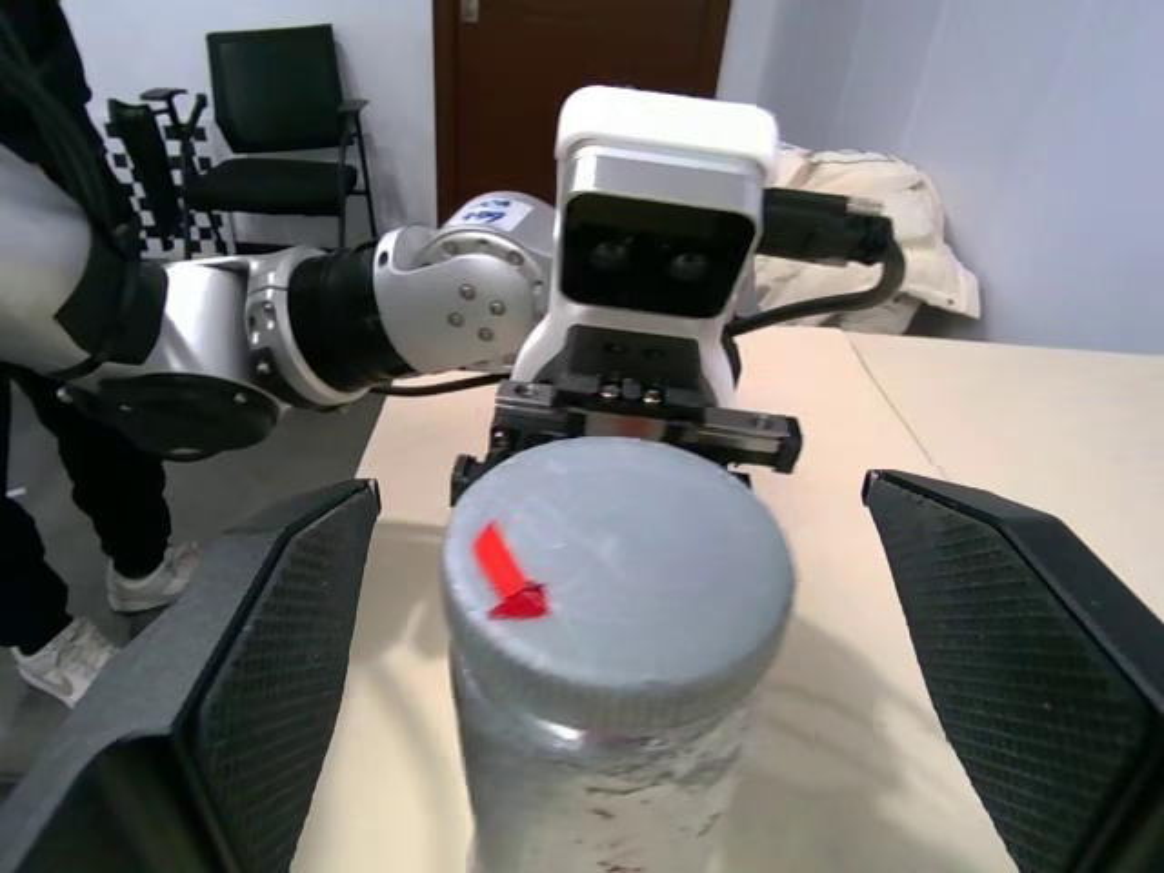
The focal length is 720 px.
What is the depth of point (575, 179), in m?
0.143
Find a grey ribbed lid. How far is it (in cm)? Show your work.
Location: (661, 562)
Edge pixels: (444, 584), (792, 584)
Span in the image = 792 − 444 = 348 px
True span ≈ 4.9 cm
Depth = focal length × true span ÷ span in the image = 720 × 4.9 ÷ 348 = 10.1 cm
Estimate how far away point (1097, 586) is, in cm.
6.7
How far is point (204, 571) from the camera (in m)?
0.071
